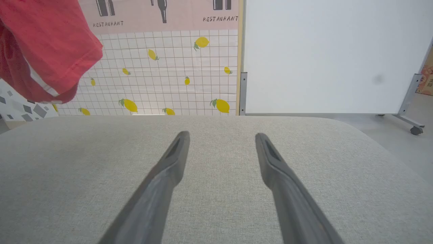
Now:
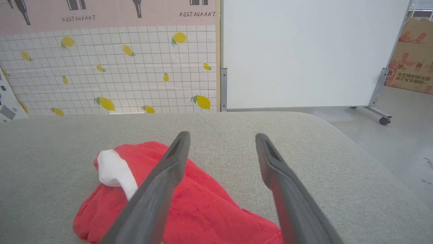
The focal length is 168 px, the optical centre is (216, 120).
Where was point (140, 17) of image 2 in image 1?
[165, 22]
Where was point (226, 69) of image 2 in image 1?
[246, 73]
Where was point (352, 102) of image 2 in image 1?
[380, 110]
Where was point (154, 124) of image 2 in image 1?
[178, 126]
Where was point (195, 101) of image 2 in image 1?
[214, 105]
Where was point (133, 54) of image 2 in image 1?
[157, 58]
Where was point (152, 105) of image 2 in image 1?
[172, 107]
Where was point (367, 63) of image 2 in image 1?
[398, 68]
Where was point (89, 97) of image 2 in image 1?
[114, 99]
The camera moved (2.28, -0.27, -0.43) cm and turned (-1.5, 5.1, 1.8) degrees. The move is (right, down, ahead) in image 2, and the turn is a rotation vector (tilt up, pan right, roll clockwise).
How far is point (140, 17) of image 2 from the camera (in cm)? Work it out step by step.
In image 1: (165, 22)
Lens distortion: small
Without the rotation = (165, 22) rotated by (1.5, -5.1, -1.8) degrees = (144, 15)
Shift in x = 144 - 140 = 4 px, too small to triangulate
Depth by eye ~ 80.4 cm
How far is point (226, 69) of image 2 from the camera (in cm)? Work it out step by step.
In image 1: (246, 73)
Lens distortion: small
Without the rotation = (246, 73) rotated by (1.5, -5.1, -1.8) degrees = (229, 68)
Shift in x = 229 - 226 = 3 px, too small to triangulate
Depth by eye ~ 102.1 cm
